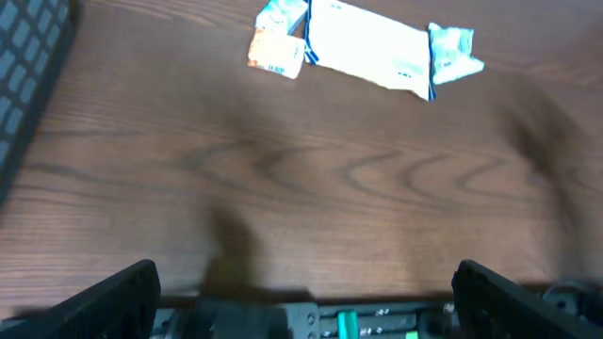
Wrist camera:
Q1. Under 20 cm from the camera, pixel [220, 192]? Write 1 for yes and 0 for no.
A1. 0

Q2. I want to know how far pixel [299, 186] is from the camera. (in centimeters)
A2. 41.1 cm

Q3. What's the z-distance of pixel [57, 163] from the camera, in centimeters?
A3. 35.0 cm

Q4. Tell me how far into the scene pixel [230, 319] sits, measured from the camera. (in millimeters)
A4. 225 mm

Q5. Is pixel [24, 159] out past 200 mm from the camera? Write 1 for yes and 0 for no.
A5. 1

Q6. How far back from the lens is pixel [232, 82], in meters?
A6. 0.432 m

